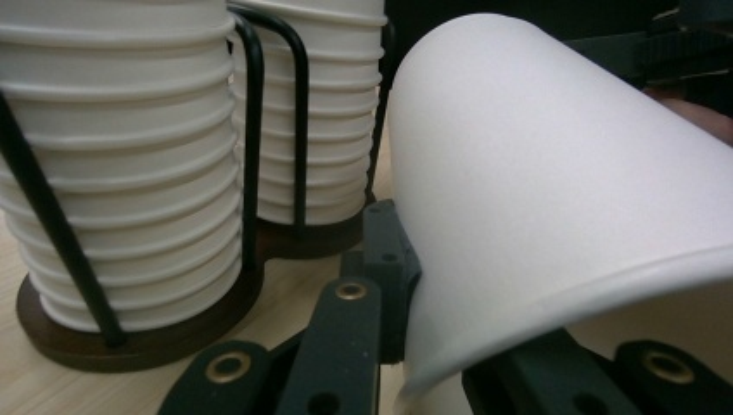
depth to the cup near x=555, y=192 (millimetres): 67
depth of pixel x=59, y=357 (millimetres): 152
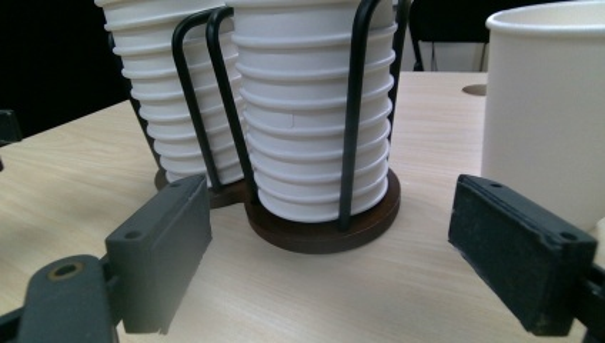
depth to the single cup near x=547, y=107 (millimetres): 139
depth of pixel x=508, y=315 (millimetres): 134
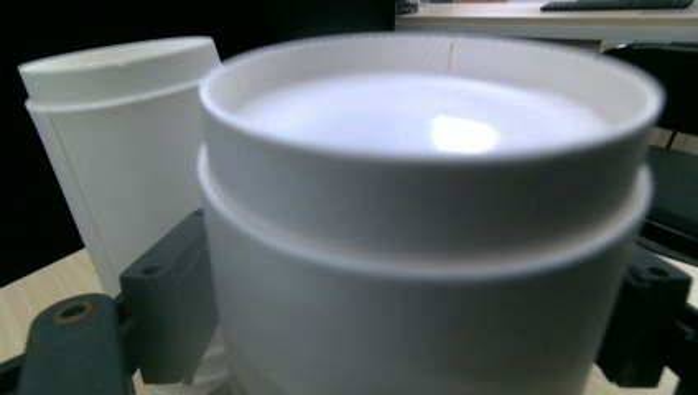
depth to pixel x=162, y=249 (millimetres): 73
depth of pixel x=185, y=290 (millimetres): 70
